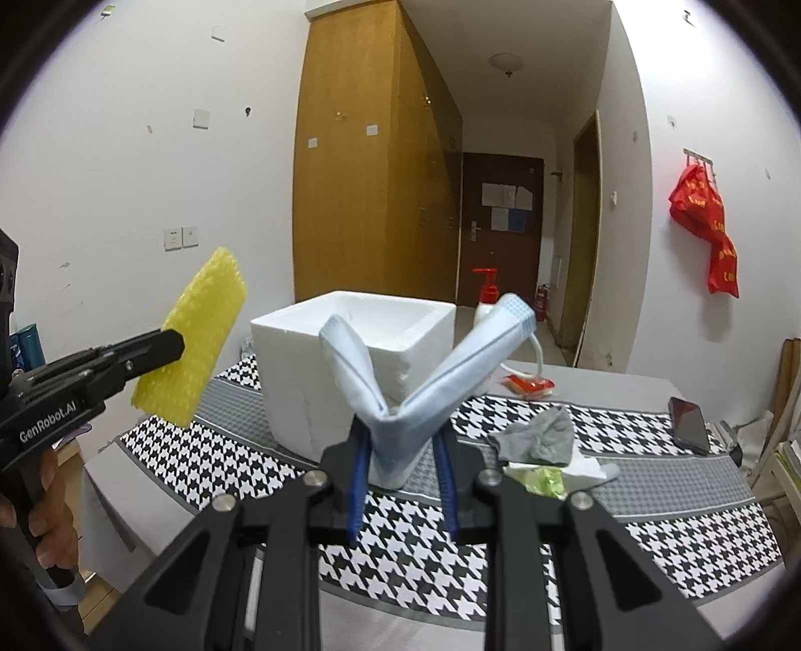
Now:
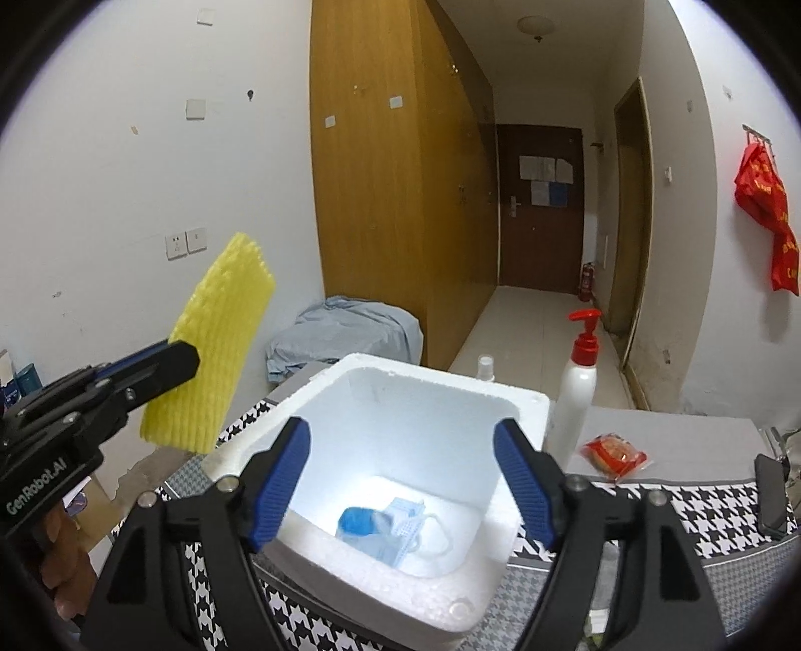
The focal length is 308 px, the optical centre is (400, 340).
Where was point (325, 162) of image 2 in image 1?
[303, 180]
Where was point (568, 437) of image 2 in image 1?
hidden
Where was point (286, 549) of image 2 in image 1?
[305, 342]
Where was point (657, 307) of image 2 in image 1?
[601, 318]
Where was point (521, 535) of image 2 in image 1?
[451, 423]
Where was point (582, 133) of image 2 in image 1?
[543, 163]
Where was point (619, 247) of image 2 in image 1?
[570, 268]
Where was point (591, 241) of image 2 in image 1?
[546, 265]
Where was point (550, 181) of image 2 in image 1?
[510, 207]
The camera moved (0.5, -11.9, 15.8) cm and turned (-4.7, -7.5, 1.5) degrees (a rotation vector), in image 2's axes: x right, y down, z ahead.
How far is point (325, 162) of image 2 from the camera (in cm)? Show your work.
In image 1: (303, 180)
Lens distortion: too large to triangulate
Depth ≈ 131.6 cm
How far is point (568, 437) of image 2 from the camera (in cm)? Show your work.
In image 1: hidden, so can't triangulate
Depth ≈ 27.5 cm
